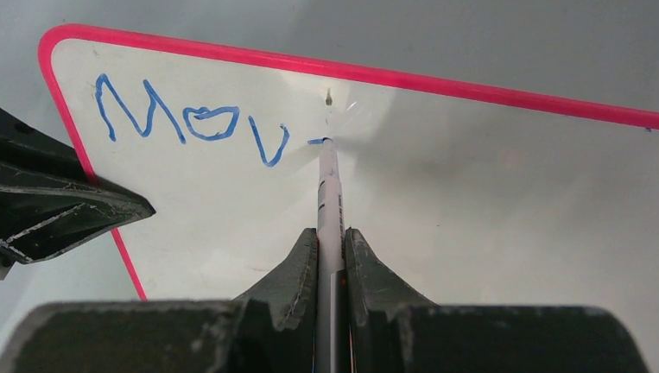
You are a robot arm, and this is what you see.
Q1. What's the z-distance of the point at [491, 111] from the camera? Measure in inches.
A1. ~6.2 inches

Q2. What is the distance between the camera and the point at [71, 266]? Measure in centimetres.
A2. ~40.2 centimetres

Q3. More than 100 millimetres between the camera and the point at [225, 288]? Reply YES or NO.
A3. YES

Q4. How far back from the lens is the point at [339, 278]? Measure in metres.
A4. ~0.110 metres

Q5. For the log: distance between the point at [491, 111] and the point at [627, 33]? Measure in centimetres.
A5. ~36.4 centimetres

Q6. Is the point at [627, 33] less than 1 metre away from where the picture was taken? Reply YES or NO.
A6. YES

